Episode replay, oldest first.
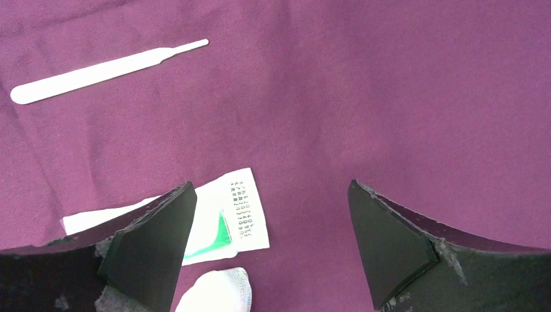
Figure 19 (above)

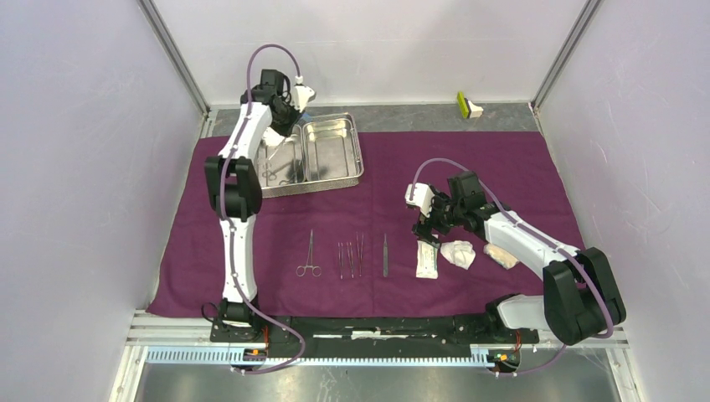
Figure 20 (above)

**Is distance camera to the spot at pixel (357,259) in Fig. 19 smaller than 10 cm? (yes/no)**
no

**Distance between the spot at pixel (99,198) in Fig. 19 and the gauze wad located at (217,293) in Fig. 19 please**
Around 10 cm.

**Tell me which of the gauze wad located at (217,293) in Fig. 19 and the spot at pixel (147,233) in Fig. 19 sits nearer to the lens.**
Going with the spot at pixel (147,233) in Fig. 19.

